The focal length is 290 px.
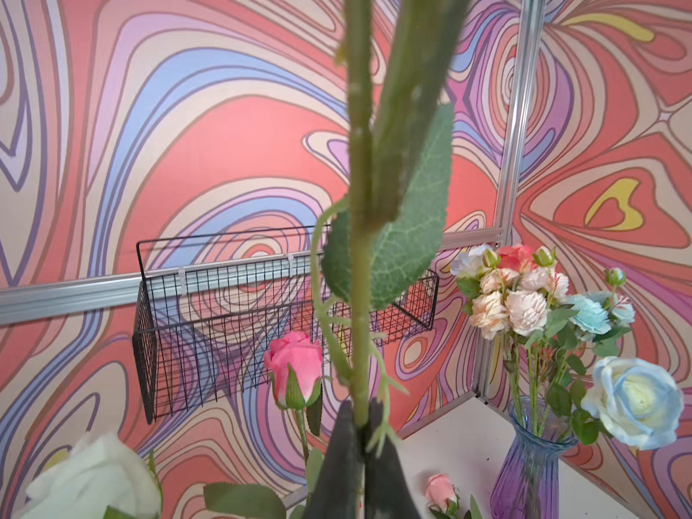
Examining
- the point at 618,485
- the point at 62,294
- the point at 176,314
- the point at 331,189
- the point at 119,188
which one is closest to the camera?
the point at 62,294

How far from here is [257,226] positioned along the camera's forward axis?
0.475m

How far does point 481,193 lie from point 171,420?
768mm

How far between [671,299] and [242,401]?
2.584 feet

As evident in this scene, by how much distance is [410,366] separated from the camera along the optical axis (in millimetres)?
725

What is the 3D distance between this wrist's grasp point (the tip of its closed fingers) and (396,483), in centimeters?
3.2

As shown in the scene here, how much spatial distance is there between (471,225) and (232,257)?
0.562m

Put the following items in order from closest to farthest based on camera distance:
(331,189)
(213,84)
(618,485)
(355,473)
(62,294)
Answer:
1. (355,473)
2. (62,294)
3. (213,84)
4. (331,189)
5. (618,485)

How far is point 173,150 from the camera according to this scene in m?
0.400

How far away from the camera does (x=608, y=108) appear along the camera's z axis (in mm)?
547

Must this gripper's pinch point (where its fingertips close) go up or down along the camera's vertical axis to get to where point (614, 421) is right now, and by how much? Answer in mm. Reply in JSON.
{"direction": "down", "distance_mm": 105}

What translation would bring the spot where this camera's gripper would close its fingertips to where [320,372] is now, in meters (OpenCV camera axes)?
(-0.025, 0.043, 0.164)

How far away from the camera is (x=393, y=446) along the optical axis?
76mm

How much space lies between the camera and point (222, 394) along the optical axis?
0.502m

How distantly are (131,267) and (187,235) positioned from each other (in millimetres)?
79

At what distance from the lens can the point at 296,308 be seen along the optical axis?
1.775 feet

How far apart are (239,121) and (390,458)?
46.5cm

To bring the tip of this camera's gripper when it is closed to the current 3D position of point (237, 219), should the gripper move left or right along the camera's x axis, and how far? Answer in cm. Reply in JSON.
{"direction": "left", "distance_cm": 17.1}

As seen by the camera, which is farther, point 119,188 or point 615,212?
point 615,212

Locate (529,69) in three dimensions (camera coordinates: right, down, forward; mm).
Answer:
(429, -415, 656)

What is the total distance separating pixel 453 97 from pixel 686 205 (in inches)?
17.59

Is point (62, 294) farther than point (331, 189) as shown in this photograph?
No

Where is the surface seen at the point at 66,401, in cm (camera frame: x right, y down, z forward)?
(-36.8, 17.5, 39.8)

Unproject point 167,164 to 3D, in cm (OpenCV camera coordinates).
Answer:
(-24.2, -12.1, 40.0)

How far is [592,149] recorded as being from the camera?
0.577 meters

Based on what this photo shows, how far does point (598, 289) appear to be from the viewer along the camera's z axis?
1.963 ft
